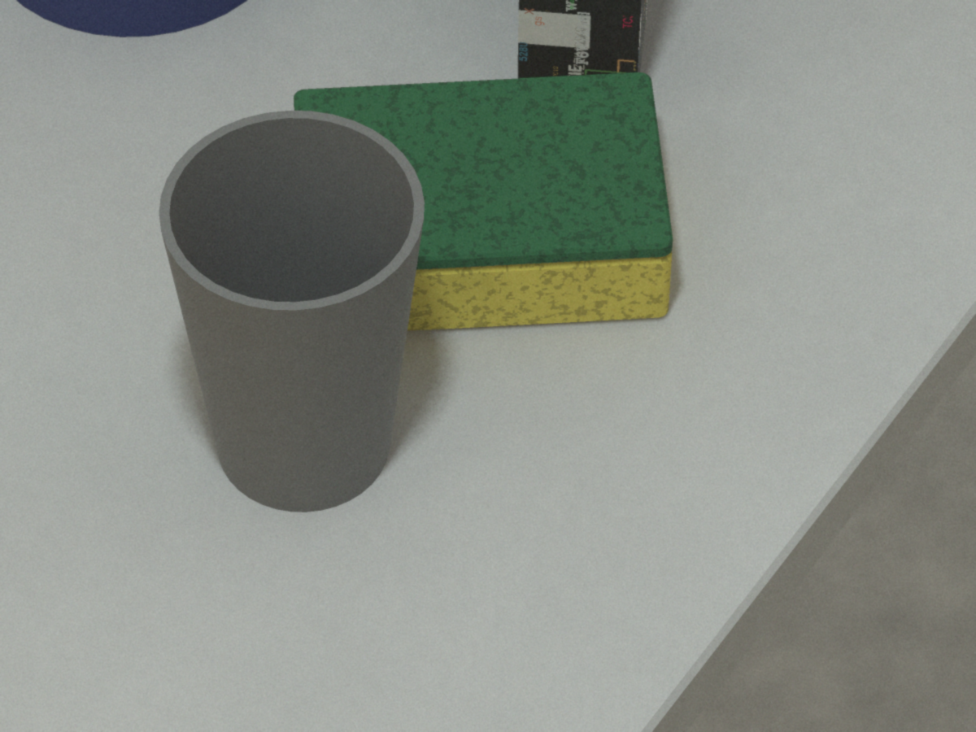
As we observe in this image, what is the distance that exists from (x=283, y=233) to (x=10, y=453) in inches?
4.42

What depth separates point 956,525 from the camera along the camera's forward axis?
236.0 cm

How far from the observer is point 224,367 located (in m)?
1.163

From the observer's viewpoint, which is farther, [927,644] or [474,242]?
[927,644]

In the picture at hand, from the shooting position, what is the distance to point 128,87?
4.363ft

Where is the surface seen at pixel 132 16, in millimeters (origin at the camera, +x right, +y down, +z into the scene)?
(-119, -116, 1336)

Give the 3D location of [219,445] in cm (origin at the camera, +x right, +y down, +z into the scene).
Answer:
(-8.1, 2.4, 121.4)

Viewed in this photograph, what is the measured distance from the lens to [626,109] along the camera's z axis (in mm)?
1275

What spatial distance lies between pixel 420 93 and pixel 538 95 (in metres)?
0.038

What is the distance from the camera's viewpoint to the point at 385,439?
3.988ft

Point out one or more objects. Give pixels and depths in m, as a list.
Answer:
- cup (296,242): 1.208 m

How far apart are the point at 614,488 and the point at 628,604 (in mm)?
44

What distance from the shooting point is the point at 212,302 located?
1136 millimetres

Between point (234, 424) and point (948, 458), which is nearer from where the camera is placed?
point (234, 424)

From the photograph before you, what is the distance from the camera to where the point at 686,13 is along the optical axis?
135.2cm

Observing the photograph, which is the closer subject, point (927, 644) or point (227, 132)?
point (227, 132)

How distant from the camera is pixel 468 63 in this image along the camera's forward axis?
4.388 ft

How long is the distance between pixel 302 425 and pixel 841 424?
17.6 centimetres
